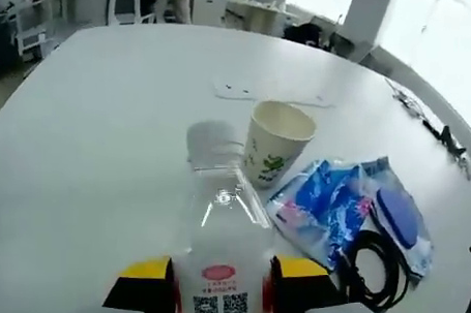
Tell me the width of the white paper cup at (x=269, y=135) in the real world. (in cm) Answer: approximately 5.8 centimeters
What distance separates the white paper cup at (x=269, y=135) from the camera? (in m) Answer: approximately 0.196 meters
